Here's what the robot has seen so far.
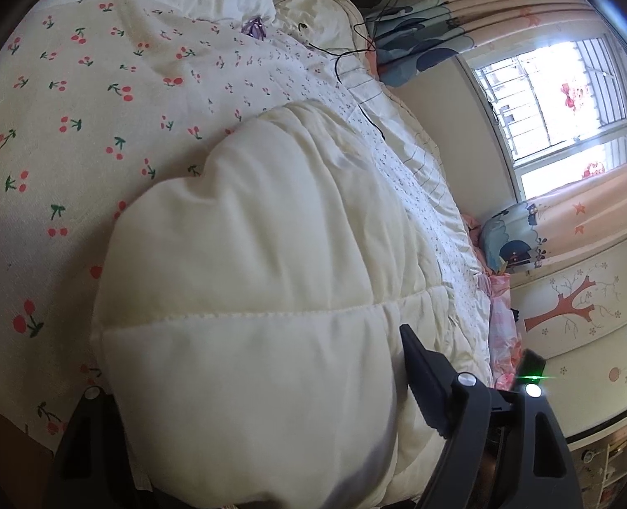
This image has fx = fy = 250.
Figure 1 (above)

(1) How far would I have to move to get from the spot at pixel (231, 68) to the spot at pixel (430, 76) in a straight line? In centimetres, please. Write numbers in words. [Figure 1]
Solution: One hundred eight centimetres
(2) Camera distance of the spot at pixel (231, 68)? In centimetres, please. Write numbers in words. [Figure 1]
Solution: Nineteen centimetres
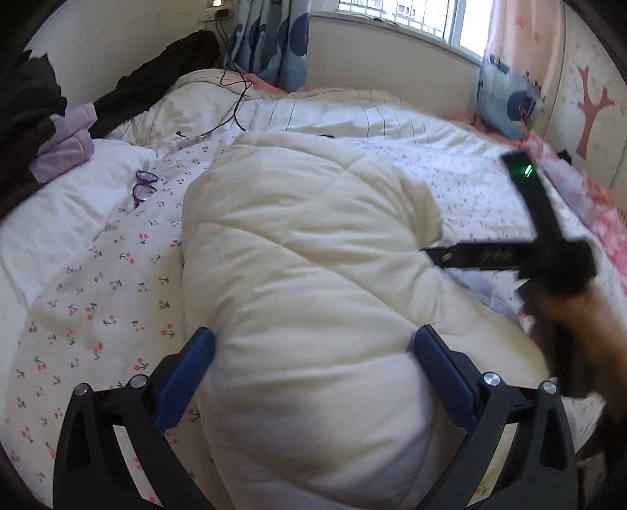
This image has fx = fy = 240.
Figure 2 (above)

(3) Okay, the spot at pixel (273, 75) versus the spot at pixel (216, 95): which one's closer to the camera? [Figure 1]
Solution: The spot at pixel (216, 95)
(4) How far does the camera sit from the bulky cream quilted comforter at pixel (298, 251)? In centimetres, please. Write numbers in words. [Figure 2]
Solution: Twelve centimetres
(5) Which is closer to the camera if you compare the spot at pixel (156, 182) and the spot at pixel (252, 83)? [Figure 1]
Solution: The spot at pixel (156, 182)
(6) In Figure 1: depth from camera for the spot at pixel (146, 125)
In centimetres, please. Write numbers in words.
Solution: Eleven centimetres
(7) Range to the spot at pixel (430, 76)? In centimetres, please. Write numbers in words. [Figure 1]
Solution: Eighty-four centimetres
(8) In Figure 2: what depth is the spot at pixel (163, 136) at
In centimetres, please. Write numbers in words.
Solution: Forty-seven centimetres
